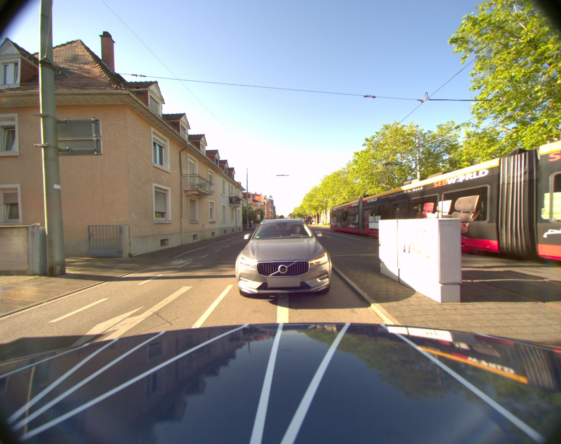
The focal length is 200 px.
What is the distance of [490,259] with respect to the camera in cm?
690

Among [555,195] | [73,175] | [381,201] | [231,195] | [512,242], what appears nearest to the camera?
[555,195]

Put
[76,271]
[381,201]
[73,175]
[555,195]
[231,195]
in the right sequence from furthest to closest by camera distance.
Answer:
1. [231,195]
2. [381,201]
3. [73,175]
4. [76,271]
5. [555,195]

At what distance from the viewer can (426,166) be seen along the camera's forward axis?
28.6 meters

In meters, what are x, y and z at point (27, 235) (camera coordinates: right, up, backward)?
(-7.45, -0.33, -5.77)

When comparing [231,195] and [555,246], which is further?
[231,195]

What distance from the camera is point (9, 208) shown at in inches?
379

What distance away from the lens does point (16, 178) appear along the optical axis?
9213mm

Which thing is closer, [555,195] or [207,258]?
[555,195]

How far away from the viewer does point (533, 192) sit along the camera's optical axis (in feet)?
17.5

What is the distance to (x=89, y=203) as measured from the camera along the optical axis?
30.2 feet

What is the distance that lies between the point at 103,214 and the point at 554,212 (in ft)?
52.2

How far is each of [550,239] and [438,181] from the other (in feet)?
13.6

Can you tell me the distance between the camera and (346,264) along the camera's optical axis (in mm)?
7088

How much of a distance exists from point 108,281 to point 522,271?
1232cm

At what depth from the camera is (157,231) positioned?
37.1 ft

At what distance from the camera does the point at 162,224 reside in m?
11.7

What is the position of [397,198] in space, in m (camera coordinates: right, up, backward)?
(6.83, 1.52, -11.65)

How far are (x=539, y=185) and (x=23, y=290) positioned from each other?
45.4 ft

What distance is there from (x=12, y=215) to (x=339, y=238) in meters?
19.5

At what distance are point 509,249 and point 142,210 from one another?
14723mm

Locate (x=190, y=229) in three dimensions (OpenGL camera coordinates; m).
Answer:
(-7.11, -0.45, -15.40)

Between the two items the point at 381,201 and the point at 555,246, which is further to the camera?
the point at 381,201
